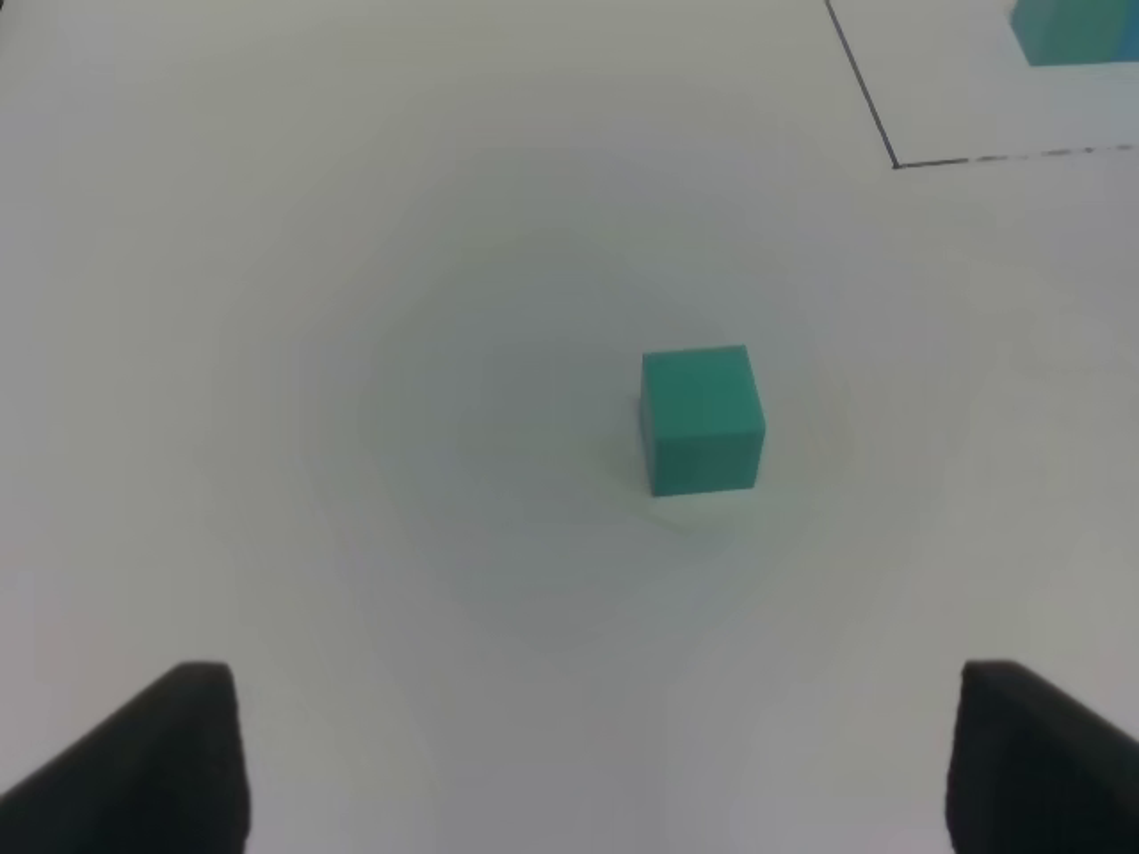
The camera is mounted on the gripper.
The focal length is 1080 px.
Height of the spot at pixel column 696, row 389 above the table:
4.2 cm
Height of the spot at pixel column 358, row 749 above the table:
0.0 cm
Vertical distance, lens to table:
36.3 cm
